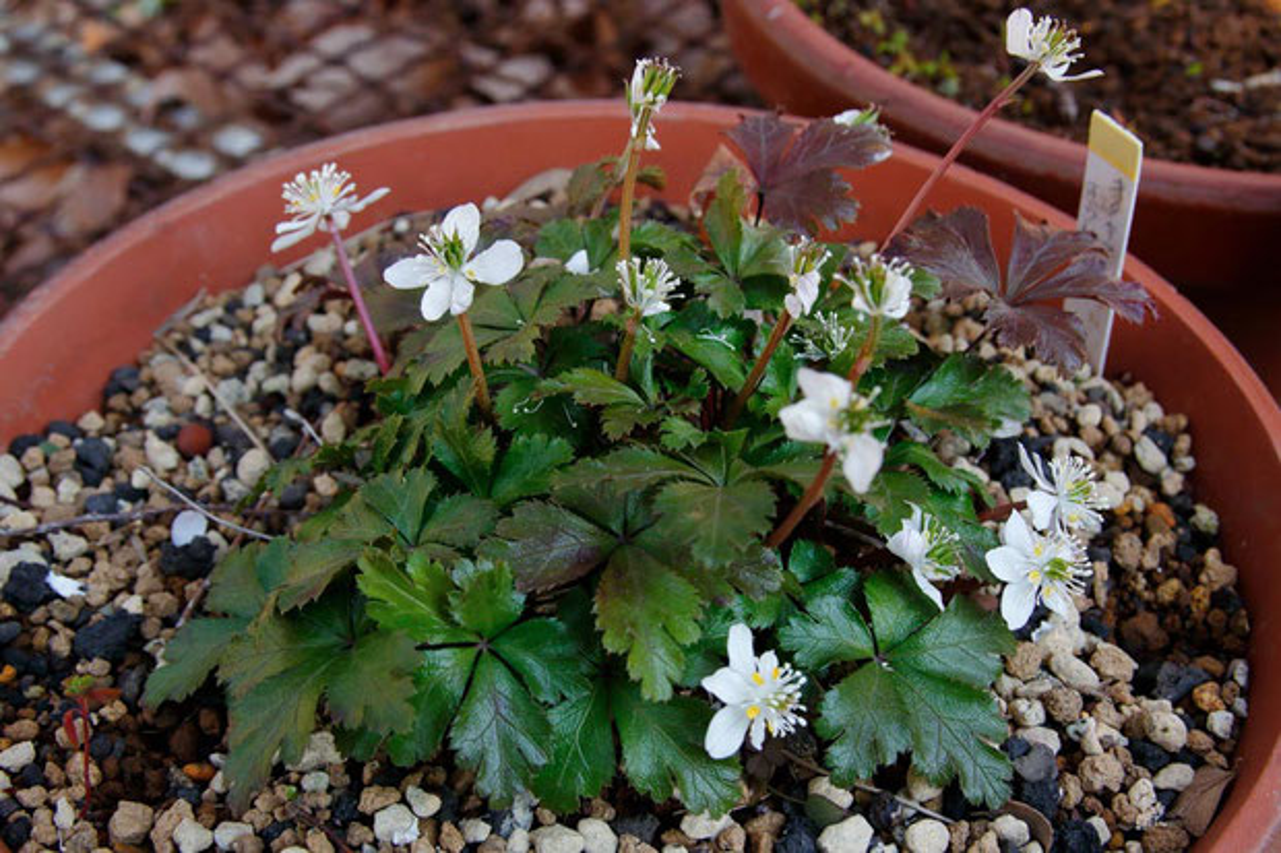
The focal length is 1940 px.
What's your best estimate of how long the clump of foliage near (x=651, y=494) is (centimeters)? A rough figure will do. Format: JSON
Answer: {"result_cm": 13}
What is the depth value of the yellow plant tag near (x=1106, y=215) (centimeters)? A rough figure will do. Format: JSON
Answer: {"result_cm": 29}
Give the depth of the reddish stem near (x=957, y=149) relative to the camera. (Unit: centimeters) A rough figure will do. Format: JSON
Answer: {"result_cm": 26}
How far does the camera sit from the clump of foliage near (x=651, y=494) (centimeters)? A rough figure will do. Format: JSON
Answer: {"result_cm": 23}
